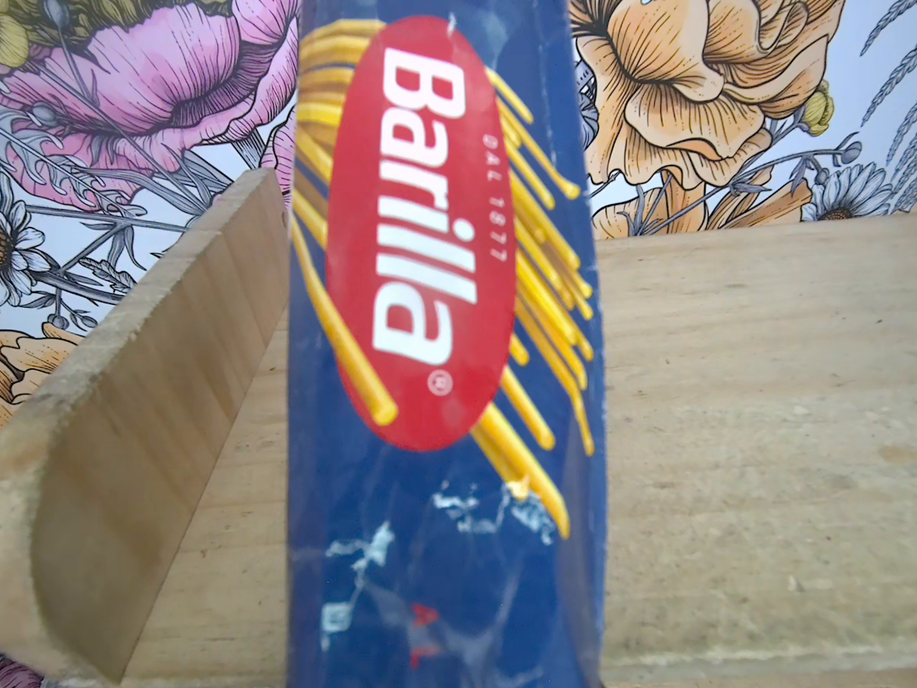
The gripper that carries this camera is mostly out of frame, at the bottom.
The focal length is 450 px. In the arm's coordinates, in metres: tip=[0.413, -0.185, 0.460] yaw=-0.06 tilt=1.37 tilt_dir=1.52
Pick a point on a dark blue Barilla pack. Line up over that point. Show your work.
Dark blue Barilla pack: at (435, 346)
Spot straight below the gripper: (446, 646)
Gap right in the picture ≈ 0.002 m
Gap up in the picture ≈ 0.015 m
Picture right, in the arm's axes = (cos(yaw), sin(yaw)) = (cos(-0.06), sin(-0.06)) = (0.998, -0.060)
Picture up, in the arm's axes = (-sin(yaw), cos(yaw)) = (0.060, 0.998)
Move = gap right × picture right + gap up × picture up = 0.002 × (0.998, -0.060) + 0.015 × (0.060, 0.998) = (0.003, 0.015) m
New position = tip + move = (0.413, -0.185) + (0.003, 0.015) = (0.416, -0.170) m
Length of the move = √(0.003² + 0.015²) = 0.015 m
Lined up before the move (within 0.02 m)? 0.015 < 0.02, so yes
